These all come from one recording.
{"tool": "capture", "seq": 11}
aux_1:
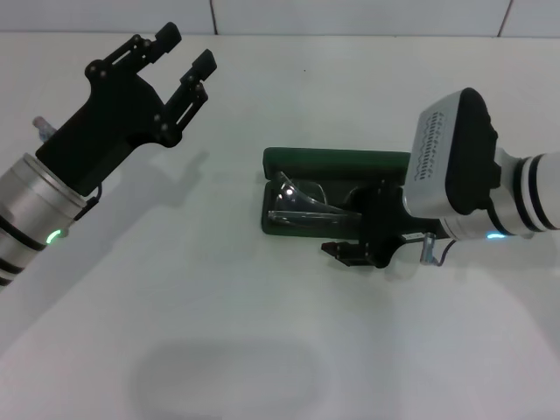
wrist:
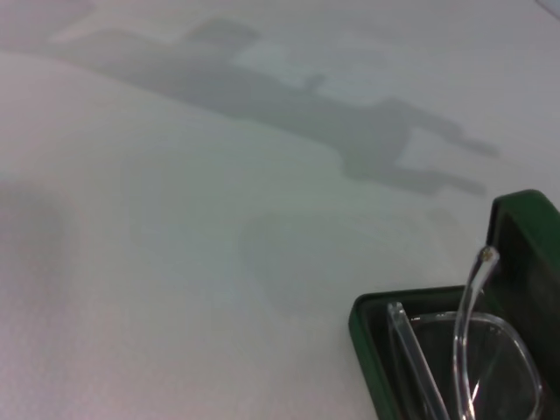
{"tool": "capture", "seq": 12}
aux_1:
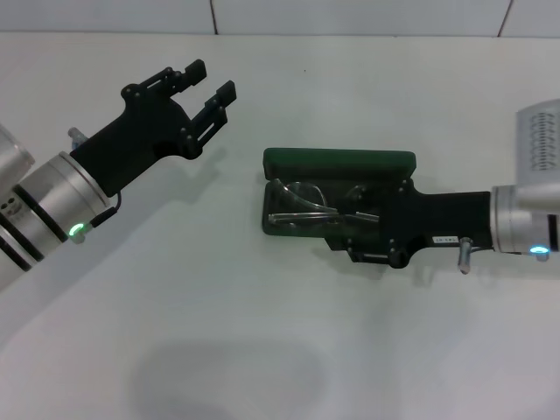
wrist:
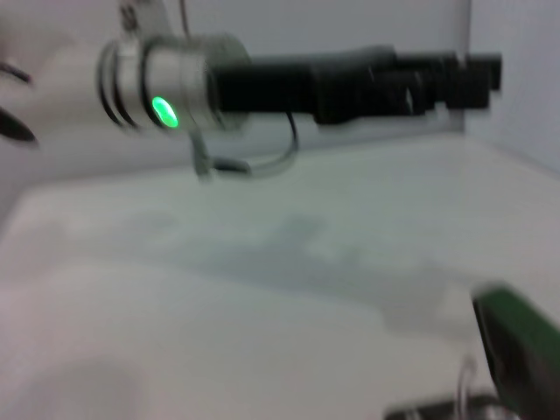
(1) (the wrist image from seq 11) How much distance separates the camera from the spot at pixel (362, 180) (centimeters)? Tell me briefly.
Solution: 32.3cm from the camera.
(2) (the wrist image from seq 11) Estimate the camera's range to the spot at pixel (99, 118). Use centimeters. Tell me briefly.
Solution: The spot at pixel (99, 118) sits about 33.2cm away.
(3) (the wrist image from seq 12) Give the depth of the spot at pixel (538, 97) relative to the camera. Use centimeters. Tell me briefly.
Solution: Roughly 60.5cm.
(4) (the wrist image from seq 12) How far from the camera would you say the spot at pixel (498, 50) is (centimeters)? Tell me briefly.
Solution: The spot at pixel (498, 50) sits about 66.1cm away.
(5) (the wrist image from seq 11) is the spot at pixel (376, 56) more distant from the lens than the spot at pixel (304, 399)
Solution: yes
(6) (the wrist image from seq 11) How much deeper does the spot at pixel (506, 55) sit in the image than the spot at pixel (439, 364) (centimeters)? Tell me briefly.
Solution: Estimated 25.4cm.
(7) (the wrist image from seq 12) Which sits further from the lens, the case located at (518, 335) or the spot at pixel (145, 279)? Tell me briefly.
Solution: That would be the spot at pixel (145, 279).
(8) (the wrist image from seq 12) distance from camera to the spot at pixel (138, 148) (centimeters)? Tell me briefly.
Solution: The spot at pixel (138, 148) sits about 69.3cm away.
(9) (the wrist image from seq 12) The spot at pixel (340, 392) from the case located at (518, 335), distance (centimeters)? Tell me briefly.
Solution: They're about 10.9cm apart.
